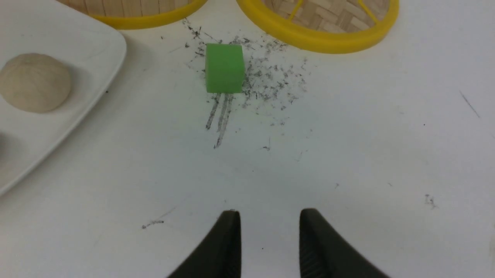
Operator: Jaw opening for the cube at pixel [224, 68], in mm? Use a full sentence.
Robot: Edge to edge, the cube at pixel [224, 68] spans 36 mm.
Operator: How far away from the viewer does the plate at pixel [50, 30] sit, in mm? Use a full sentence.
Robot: The distance between the lens and the plate at pixel [50, 30] is 349 mm.
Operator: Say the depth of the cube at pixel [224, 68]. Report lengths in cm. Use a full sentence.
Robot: The distance between the lens and the cube at pixel [224, 68] is 32.8 cm.
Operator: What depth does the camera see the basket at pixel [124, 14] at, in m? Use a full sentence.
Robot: Seen from the camera, the basket at pixel [124, 14] lies at a depth of 0.361 m.
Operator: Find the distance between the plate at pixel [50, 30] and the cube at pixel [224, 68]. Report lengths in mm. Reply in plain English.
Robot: Straight-line distance, the plate at pixel [50, 30] to the cube at pixel [224, 68]: 180 mm.
